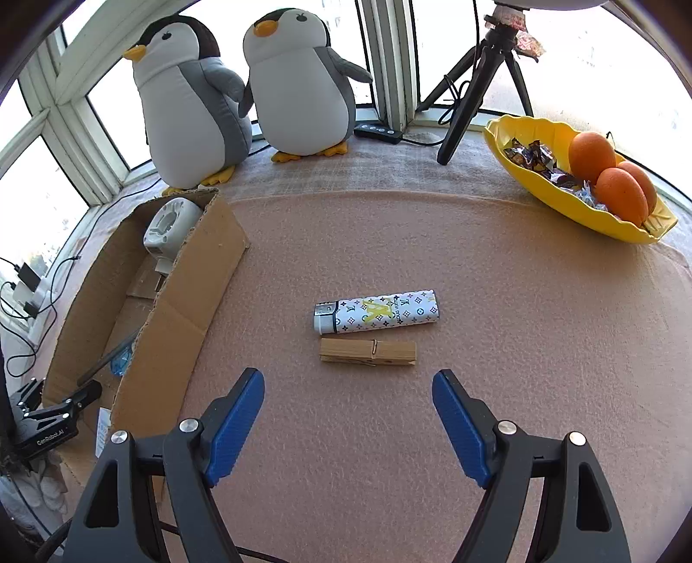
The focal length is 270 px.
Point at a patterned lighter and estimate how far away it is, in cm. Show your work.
Location: (375, 310)
Edges: (313, 319), (438, 306)
Apparent span = sqrt((438 - 313)^2 + (319 - 306)^2) = 126 px
Real span: about 8.0 cm
Distance = focal length * real span / apparent span = 270 * 8.0 / 126 = 17.1 cm
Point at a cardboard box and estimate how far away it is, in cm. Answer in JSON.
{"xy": [181, 302], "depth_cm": 15.7}
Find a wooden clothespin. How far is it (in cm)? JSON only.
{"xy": [367, 351], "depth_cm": 15.4}
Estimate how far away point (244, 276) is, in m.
0.216
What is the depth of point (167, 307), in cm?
14.3
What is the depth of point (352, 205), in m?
0.239
